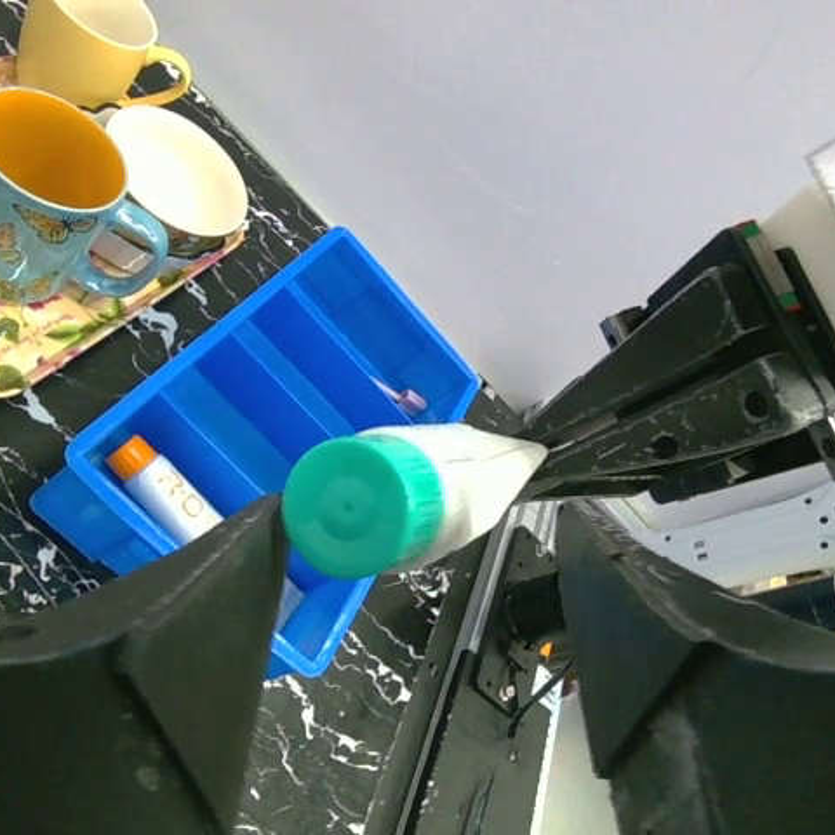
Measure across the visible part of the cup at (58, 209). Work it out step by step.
True size ~ 12.8 cm
Edge pixels: (27, 303), (89, 117)
Apparent size = sqrt((89 - 27)**2 + (303 - 117)**2) = 196 px
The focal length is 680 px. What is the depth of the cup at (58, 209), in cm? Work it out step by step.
Depth = focal length * true size / apparent size = 680 * 12.8 / 196 = 44.4 cm
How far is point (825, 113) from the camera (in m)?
0.611
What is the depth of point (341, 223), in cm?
81.5
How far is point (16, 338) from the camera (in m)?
0.451
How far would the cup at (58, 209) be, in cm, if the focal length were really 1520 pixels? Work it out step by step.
Depth = focal length * true size / apparent size = 1520 * 12.8 / 196 = 99.3 cm
